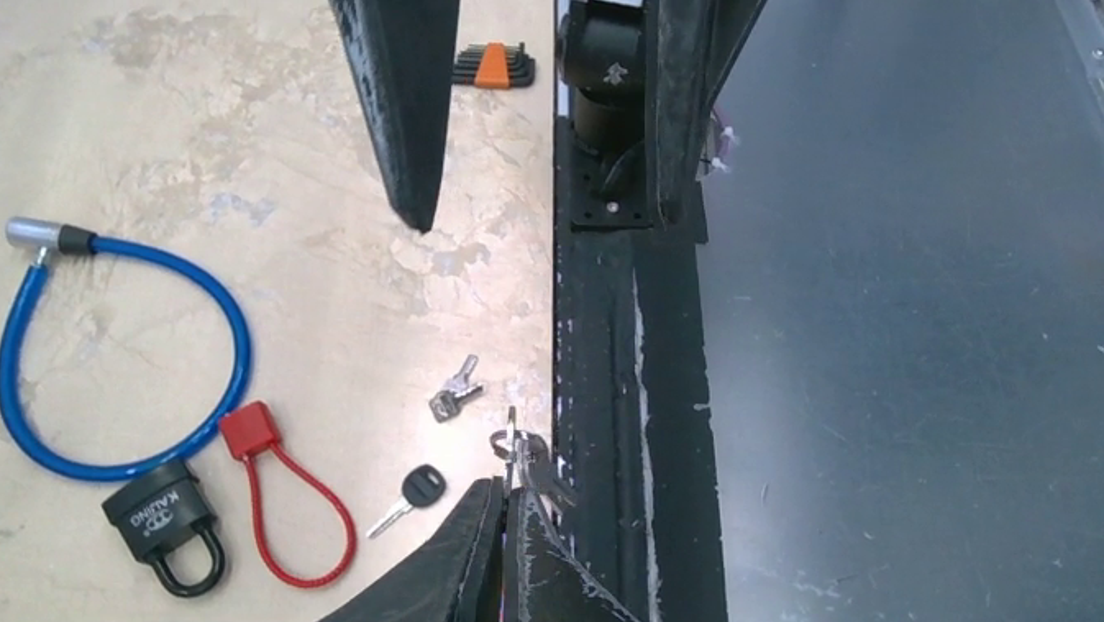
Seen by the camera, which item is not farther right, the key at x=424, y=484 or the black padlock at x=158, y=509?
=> the black padlock
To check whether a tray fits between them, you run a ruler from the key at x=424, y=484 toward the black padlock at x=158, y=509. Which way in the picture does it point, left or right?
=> left
